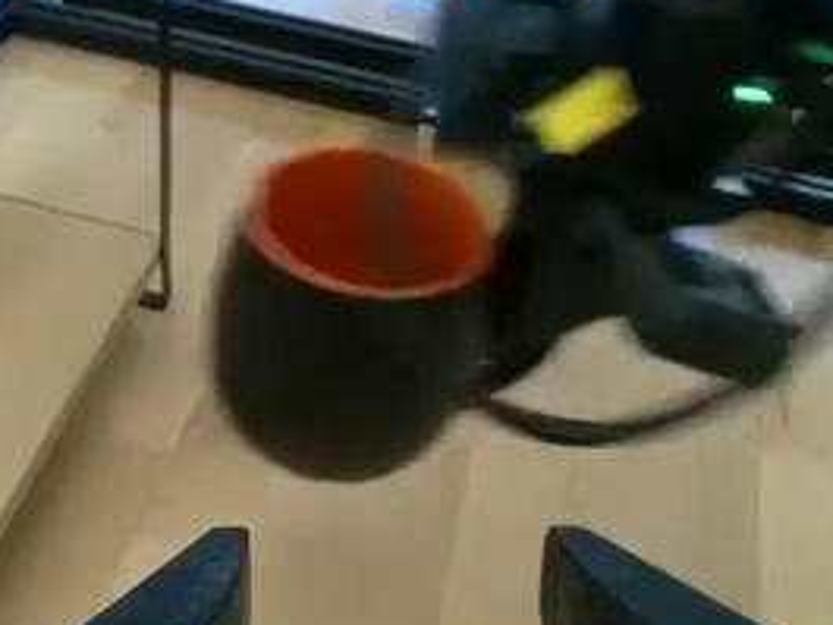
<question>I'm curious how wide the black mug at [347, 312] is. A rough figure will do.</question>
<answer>9 centimeters.</answer>
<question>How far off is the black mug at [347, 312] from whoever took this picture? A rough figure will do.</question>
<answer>33 centimeters.</answer>
